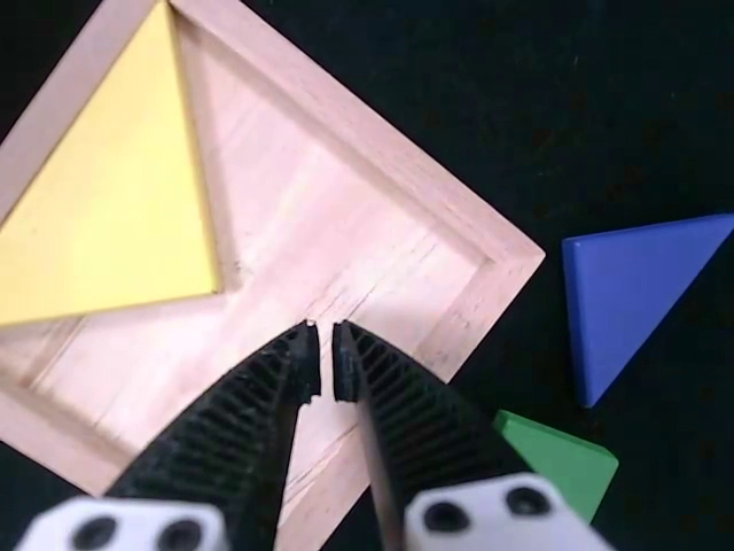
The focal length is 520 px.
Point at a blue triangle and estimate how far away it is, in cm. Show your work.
Position in the image: (631, 288)
Edge pixels: (568, 238), (666, 316)
Span in the image = sqrt((666 - 568)^2 + (316 - 238)^2) = 125 px
Real span: about 3.5 cm
Distance from the camera = focal length * real span / span in the image = 520 * 3.5 / 125 = 14.6 cm
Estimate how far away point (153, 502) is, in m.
0.077
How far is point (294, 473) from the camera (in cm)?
14.6
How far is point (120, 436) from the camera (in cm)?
13.9
